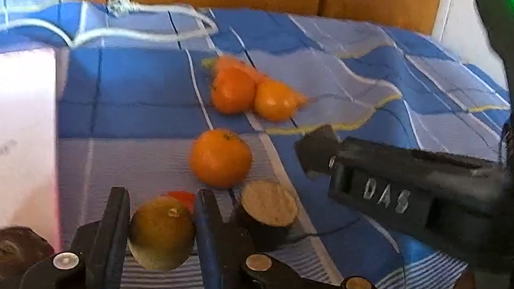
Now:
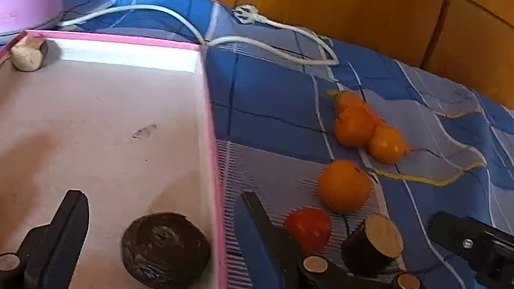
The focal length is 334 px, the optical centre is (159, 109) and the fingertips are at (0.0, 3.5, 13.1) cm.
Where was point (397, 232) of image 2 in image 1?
[288, 195]
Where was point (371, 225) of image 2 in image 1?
[249, 194]
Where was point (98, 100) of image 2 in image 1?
out of view
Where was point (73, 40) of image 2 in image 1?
out of view
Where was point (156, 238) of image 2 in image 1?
out of view
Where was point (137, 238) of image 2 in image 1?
out of view
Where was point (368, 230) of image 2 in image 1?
[246, 200]
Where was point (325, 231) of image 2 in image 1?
[186, 211]
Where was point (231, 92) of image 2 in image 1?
[97, 88]
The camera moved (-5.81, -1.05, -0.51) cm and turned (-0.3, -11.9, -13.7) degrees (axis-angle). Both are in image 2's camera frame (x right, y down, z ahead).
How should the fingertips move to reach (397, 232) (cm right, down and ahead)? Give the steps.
Match in image 1: (288, 195)
Lens distortion: too large to triangulate
Depth by eye ≈ 16.0 cm
Right of the camera ≈ 14.9 cm
Down from the camera ≈ 7.7 cm
Offset = (right, down, depth) - fingertips = (14.9, 7.7, 16.0) - (0.0, 3.5, 13.1) = (14.9, 4.2, 2.9) cm
Would closing now pinch that exact spot? no
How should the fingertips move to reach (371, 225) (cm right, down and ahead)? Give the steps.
Match in image 1: (249, 194)
Lens distortion: too large to triangulate
Depth by eye ≈ 16.3 cm
Right of the camera ≈ 12.8 cm
Down from the camera ≈ 7.0 cm
Offset = (right, down, depth) - fingertips = (12.8, 7.0, 16.3) - (0.0, 3.5, 13.1) = (12.8, 3.5, 3.2) cm
Would closing now pinch that exact spot? no
